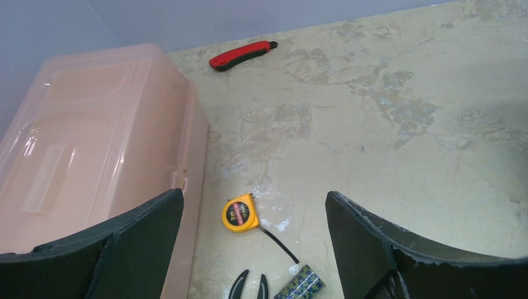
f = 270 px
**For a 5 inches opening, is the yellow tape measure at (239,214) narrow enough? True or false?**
true

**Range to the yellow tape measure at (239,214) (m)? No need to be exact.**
0.44

